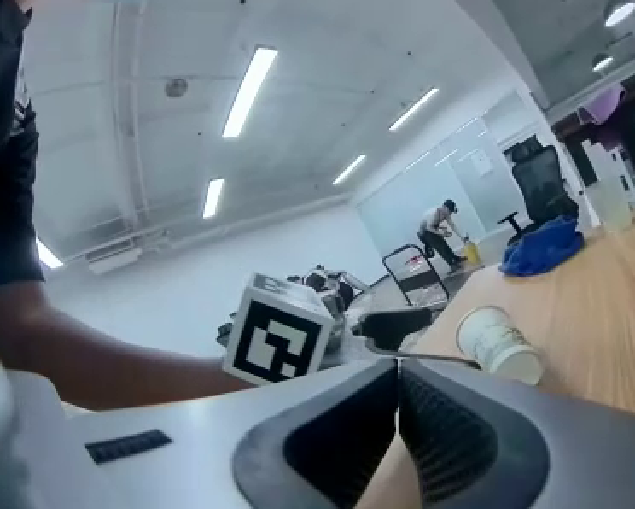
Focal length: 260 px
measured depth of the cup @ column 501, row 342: 20 cm
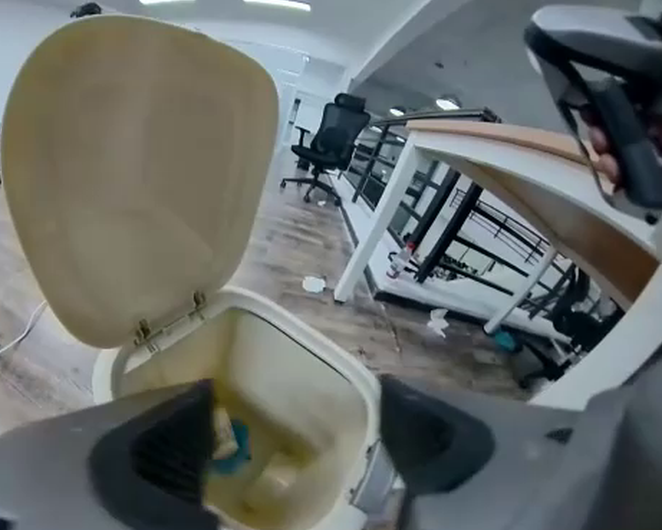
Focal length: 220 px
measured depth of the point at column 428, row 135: 56 cm
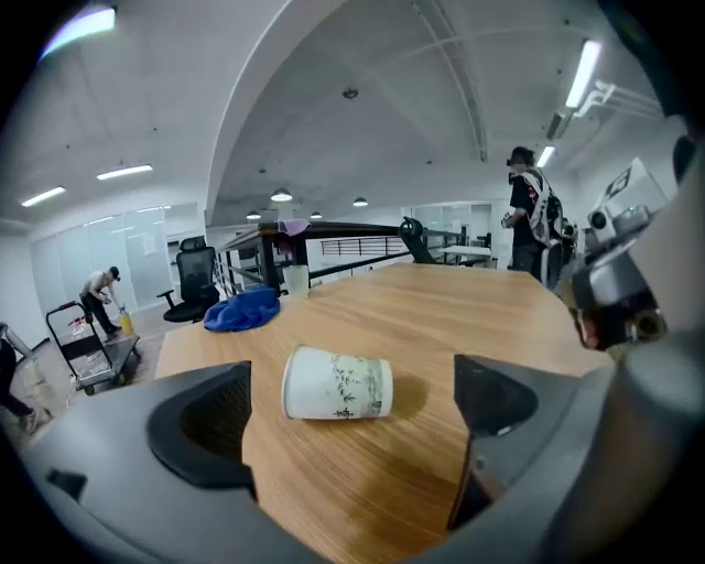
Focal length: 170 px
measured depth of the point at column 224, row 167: 174 cm
